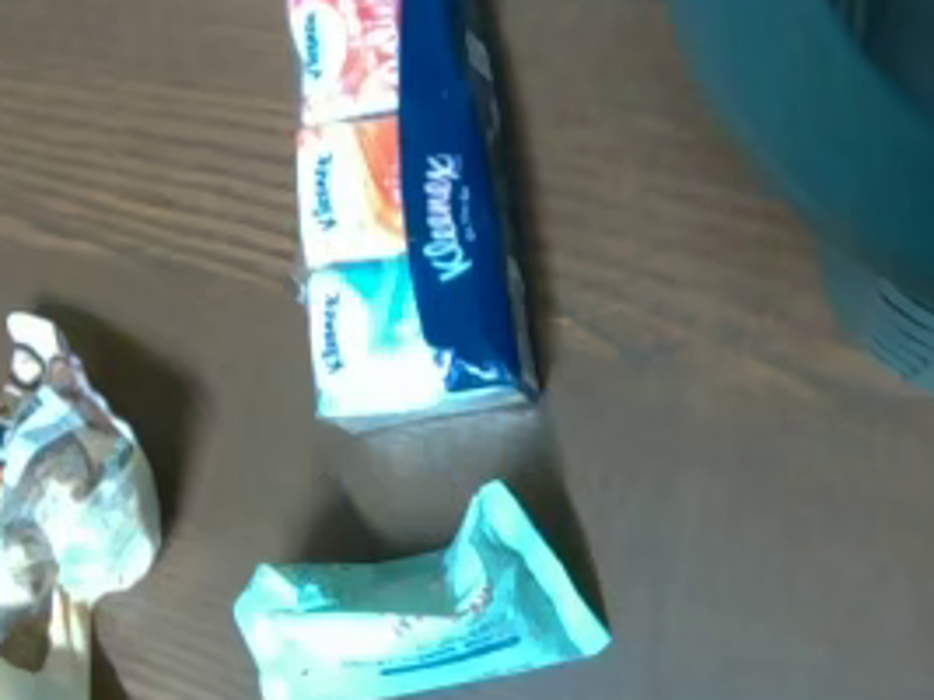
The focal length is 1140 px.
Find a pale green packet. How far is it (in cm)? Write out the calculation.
Position in the image: (453, 617)
Endpoints: (255, 664), (557, 564)
Size in pixels = √((557 - 255)² + (664 - 564)²) = 318 px
Physical size ≈ 11.4 cm
Depth = focal length · physical size / size in pixels = 1140 · 11.4 / 318 = 40.9 cm
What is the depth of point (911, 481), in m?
0.391
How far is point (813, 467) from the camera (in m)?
0.401
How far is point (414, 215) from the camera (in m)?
0.396
